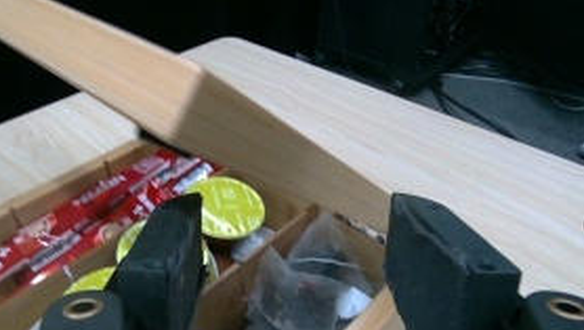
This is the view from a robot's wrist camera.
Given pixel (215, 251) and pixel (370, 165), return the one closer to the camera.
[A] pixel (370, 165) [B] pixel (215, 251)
B
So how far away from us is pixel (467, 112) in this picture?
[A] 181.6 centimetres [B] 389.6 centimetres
A
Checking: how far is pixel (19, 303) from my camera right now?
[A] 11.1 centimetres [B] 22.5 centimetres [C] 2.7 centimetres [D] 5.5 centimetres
B
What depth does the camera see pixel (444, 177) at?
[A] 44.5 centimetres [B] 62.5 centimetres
A
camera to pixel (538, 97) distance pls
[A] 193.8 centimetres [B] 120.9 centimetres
A
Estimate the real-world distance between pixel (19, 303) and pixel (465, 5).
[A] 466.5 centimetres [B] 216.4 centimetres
B
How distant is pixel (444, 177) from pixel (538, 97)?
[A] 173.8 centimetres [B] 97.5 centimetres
A
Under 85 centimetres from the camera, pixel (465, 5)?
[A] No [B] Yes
A
